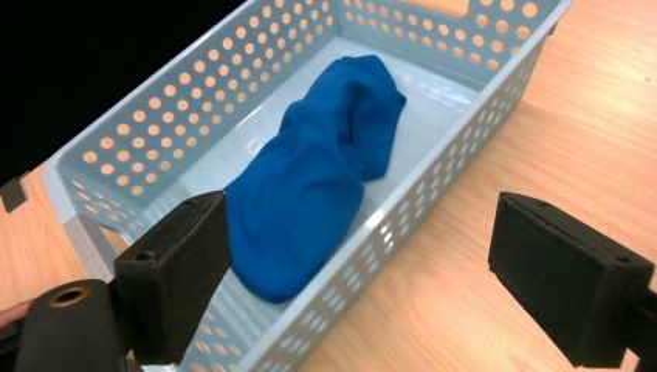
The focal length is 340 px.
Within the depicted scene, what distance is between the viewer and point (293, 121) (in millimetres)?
239

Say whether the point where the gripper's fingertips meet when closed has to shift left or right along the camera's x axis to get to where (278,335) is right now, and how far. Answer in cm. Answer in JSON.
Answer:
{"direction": "left", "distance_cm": 2.9}

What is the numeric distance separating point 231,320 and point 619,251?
0.713 ft

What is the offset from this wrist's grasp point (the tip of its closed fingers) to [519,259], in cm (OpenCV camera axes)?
(3.9, 1.2, -2.8)

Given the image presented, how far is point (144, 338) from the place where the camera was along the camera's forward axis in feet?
0.218

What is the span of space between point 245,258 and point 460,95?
21.1 centimetres

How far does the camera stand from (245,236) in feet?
0.772

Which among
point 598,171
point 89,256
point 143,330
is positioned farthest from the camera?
point 598,171

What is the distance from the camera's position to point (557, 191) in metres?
0.219

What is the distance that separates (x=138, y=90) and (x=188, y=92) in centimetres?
3.7

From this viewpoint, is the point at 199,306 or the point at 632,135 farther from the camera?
the point at 632,135

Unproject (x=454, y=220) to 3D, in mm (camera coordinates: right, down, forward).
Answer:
(85, 24, 225)

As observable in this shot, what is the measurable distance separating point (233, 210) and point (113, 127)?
106 millimetres

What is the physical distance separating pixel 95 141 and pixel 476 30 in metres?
0.290

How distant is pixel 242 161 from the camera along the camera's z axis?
0.971 feet

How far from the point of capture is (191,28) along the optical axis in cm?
97.2

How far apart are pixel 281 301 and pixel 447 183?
0.135 metres

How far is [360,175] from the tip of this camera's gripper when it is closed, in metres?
0.108

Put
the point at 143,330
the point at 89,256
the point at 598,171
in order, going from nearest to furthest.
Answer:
the point at 143,330
the point at 89,256
the point at 598,171

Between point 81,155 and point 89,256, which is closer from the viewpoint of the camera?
point 89,256

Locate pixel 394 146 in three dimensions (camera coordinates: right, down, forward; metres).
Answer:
(0.053, -0.031, 0.267)

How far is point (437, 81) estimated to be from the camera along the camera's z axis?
28.9 cm

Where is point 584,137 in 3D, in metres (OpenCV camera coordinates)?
(0.179, -0.034, 0.233)

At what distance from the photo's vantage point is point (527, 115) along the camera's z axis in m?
0.252

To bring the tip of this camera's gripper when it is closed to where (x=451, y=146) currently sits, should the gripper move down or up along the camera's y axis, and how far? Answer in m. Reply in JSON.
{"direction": "up", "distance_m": 0.028}

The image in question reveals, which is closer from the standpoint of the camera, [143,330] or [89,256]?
[143,330]

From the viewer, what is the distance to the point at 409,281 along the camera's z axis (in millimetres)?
212
